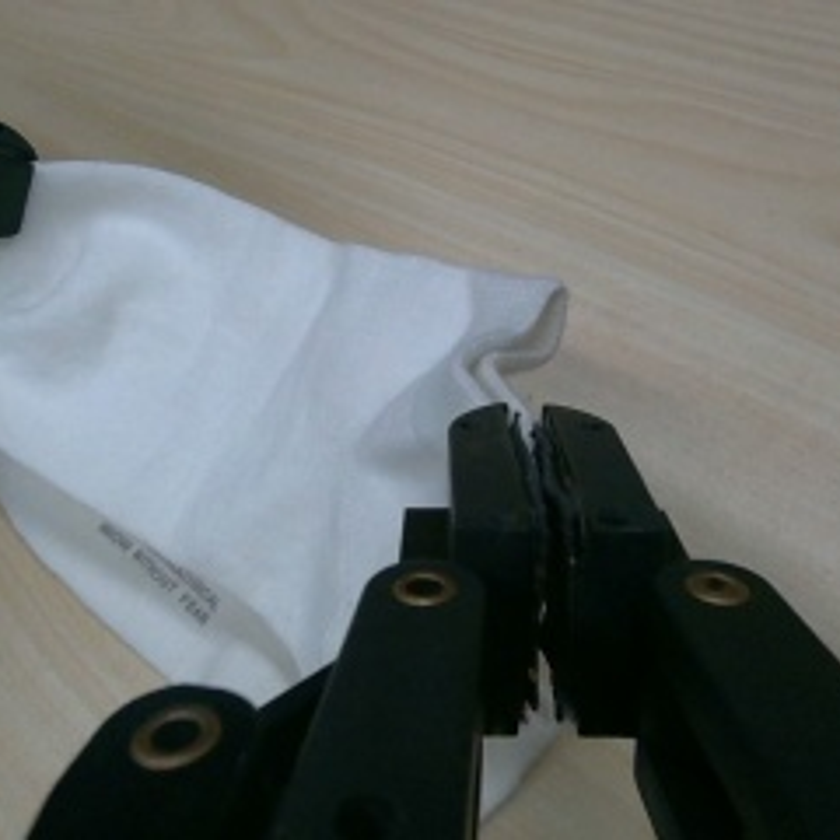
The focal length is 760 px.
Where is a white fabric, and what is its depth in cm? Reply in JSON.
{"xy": [208, 369], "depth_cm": 17.8}
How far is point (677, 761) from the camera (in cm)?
6.7
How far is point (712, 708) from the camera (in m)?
0.058
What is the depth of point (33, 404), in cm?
18.3
